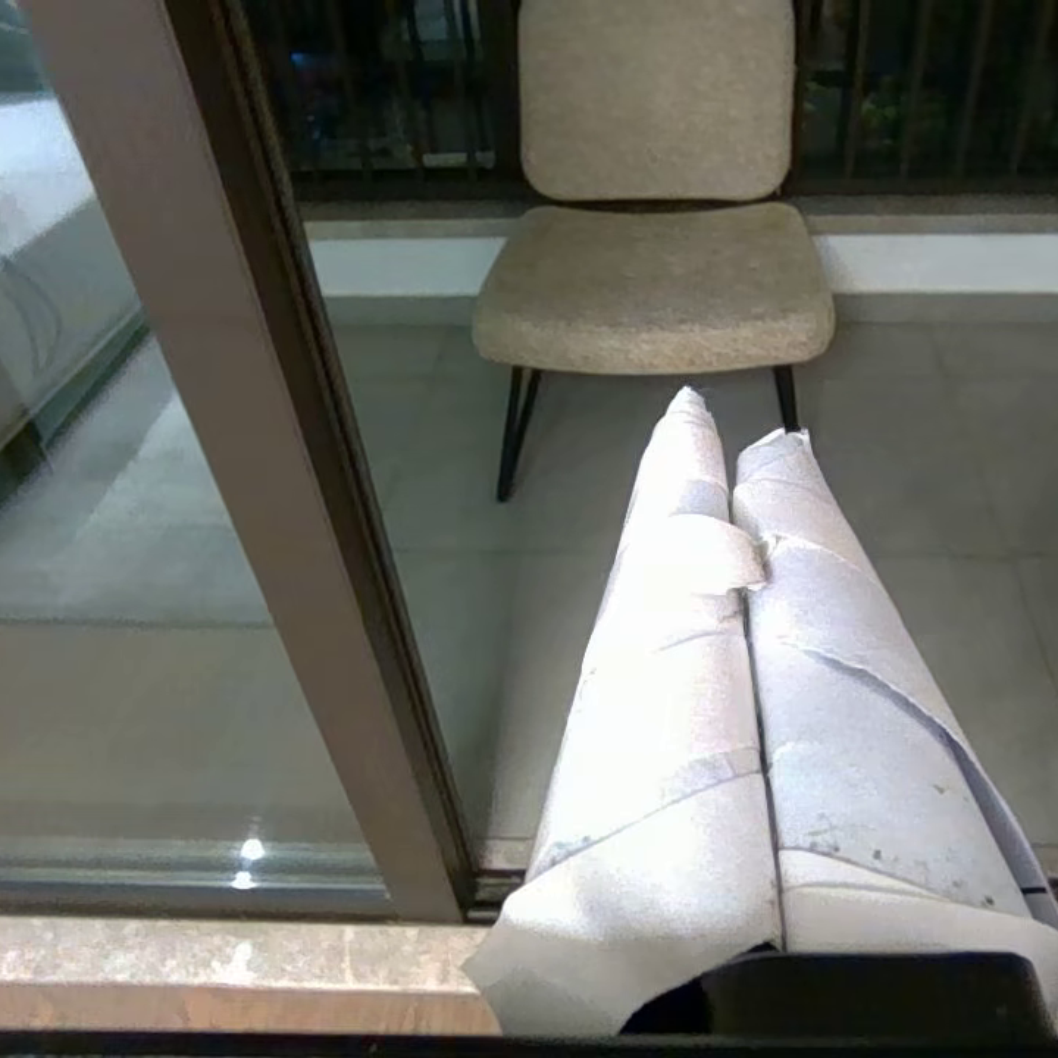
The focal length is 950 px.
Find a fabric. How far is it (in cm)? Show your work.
Position in the image: (620, 291)
Edges: (480, 292), (827, 287)
Apparent span = √((827 − 480)² + (292 − 287)²) = 347 px
Real span ≈ 60.8 cm
Depth = focal length × real span ÷ apparent span = 950 × 60.8 ÷ 347 = 166.5 cm
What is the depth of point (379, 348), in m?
2.253
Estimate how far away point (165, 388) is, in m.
0.680
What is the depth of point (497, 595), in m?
1.694
